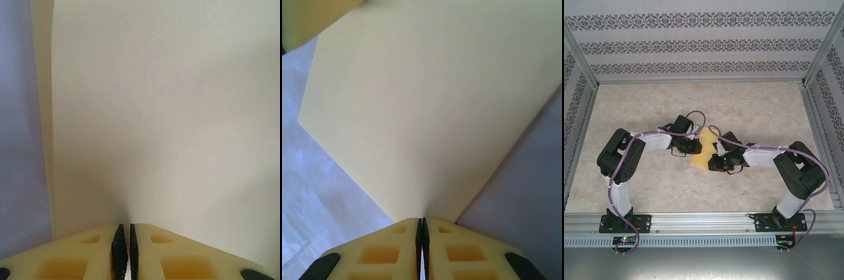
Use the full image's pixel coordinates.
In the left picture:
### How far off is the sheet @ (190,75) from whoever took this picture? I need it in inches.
4.0 inches

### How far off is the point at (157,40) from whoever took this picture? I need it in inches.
3.7 inches

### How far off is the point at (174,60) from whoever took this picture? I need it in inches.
3.8 inches

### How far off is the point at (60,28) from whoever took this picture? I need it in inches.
3.1 inches

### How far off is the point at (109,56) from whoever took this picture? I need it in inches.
3.4 inches

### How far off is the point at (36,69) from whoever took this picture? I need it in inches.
3.0 inches

